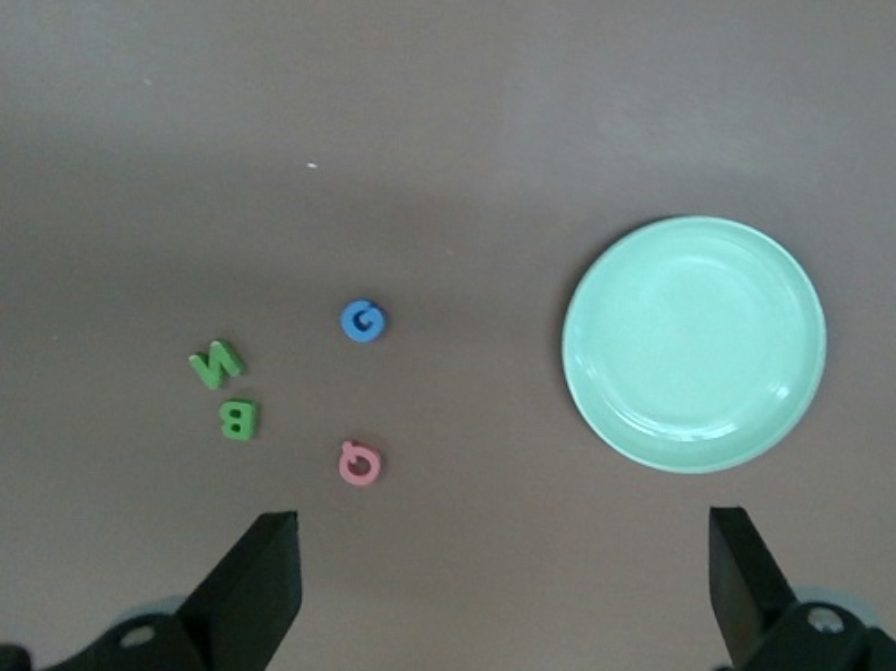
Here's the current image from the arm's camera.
**Is the gripper currently to the right of the pale green plate near (695, 323), so that it must move left?**
No

**How far forward of the tool tip is the pale green plate near (695, 323), along the tool axis (centimeters)?**
37.5 cm

